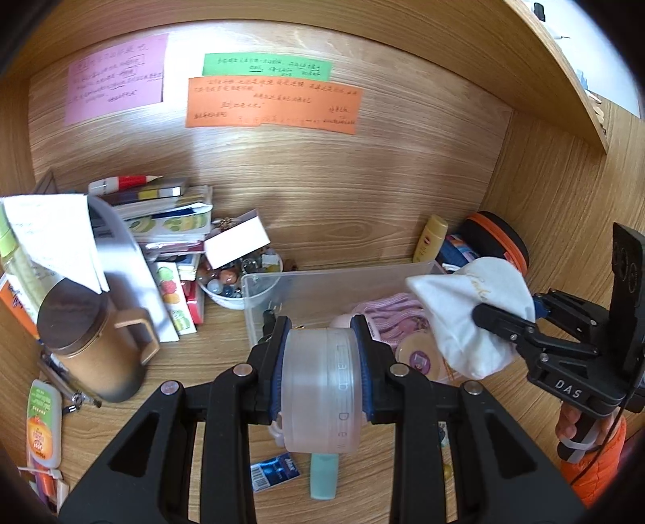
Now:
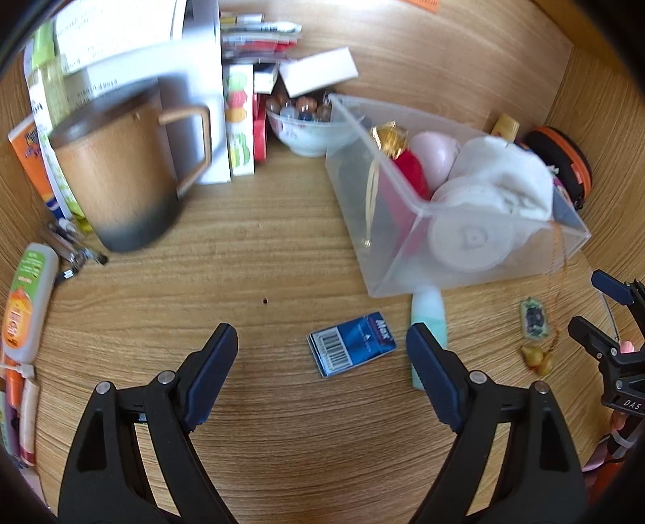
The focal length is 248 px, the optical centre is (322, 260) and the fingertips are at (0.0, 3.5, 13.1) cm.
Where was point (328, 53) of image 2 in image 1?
[240, 224]
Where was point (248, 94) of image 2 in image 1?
[176, 282]
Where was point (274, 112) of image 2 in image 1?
[203, 283]
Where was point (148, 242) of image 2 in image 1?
[128, 397]
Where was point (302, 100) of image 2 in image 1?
[224, 273]
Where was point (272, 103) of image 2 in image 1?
[200, 275]
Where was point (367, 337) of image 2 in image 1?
[279, 470]
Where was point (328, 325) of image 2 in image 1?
[254, 461]
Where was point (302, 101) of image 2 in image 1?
[223, 275]
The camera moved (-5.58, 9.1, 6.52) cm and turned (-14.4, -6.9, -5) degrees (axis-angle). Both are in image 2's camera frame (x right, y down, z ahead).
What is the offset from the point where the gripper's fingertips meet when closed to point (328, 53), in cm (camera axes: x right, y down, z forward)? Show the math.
Match in image 1: (240, 224)
Lens distortion: too large to triangulate
Depth by eye ≈ 17.2 cm
Right of the camera ≈ 0.6 cm
Down from the camera ≈ -19.5 cm
Offset = (right, down, depth) − fingertips = (0.6, -19.5, 17.2) − (0.0, 3.5, 13.1) = (0.6, -23.0, 4.1) cm
Between the fingers? no
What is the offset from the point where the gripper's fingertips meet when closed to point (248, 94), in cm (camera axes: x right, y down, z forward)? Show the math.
Match in image 1: (176, 282)
Lens distortion: too large to triangulate
Depth by eye ≈ 16.3 cm
Right of the camera ≈ -6.1 cm
Down from the camera ≈ -13.6 cm
Offset = (right, down, depth) − fingertips = (-6.1, -13.6, 16.3) − (0.0, 3.5, 13.1) = (-6.1, -17.1, 3.2) cm
Between the fingers? no
